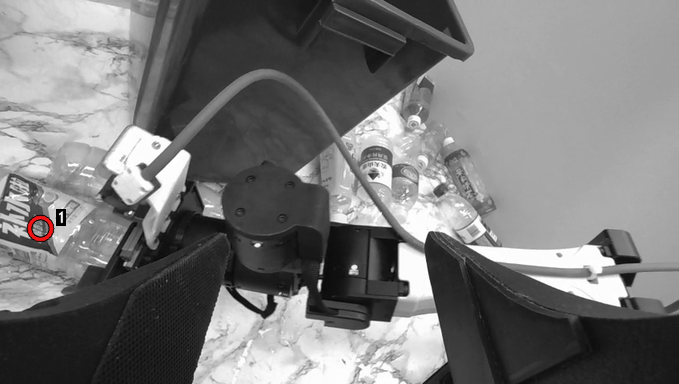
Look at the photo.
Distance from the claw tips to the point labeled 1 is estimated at 307 millimetres.
